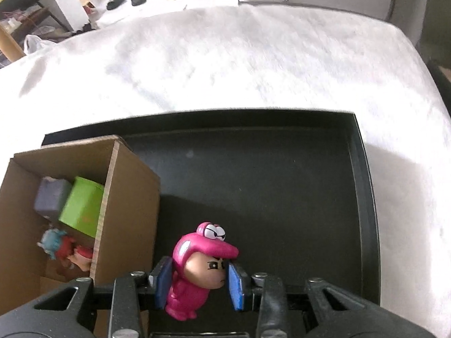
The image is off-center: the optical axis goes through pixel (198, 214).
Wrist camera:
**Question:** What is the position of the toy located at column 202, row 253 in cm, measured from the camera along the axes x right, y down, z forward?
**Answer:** (0.1, 2.6, 13.0)

